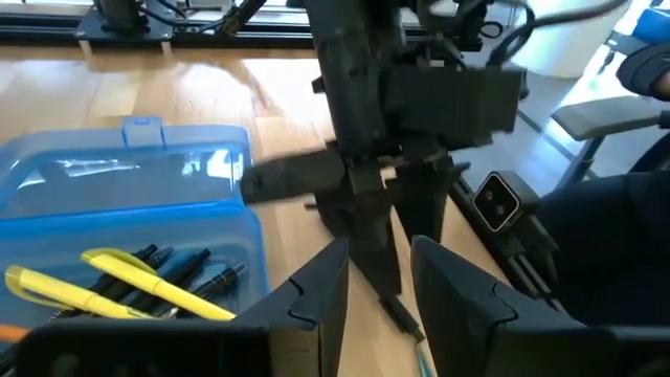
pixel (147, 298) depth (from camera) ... 23.5 cm.
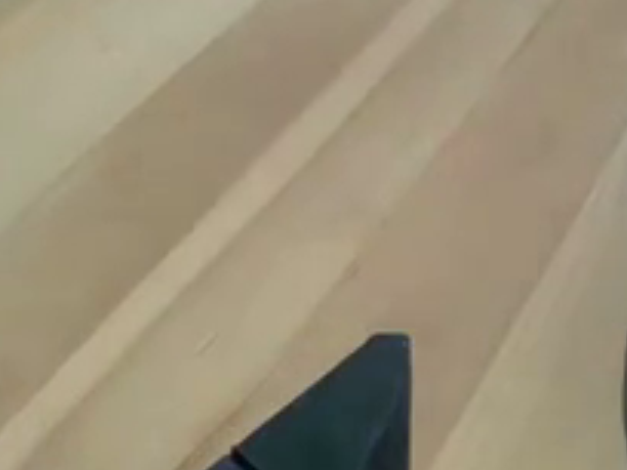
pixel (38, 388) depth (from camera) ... 25.3 cm.
